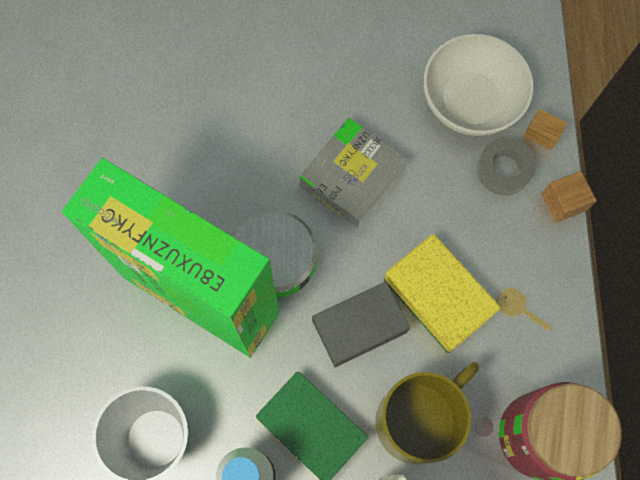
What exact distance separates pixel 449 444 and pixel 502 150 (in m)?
0.311

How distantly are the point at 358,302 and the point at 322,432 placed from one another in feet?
0.425

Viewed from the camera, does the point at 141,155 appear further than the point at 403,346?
Yes

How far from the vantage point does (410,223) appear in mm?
853

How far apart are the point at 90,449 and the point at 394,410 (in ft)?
0.977

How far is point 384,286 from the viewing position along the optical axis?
2.629 feet

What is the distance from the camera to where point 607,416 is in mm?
687

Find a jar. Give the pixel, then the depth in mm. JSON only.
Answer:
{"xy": [560, 432], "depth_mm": 683}

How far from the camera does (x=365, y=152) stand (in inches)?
33.23

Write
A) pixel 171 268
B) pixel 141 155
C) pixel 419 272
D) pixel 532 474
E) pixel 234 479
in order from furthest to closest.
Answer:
pixel 141 155, pixel 419 272, pixel 532 474, pixel 234 479, pixel 171 268

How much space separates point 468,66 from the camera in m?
0.897

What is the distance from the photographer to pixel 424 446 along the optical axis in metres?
0.785

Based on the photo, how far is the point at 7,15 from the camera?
3.005 feet

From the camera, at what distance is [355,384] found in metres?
0.805

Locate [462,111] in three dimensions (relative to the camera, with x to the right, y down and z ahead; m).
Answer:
(0.156, -0.141, 0.885)

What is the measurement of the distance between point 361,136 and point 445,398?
281 millimetres

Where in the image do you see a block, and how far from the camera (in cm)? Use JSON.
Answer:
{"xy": [568, 196], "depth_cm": 82.5}

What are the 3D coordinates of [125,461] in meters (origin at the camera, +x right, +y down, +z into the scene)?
(-0.180, 0.205, 0.751)

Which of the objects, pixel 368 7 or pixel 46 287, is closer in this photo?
pixel 46 287
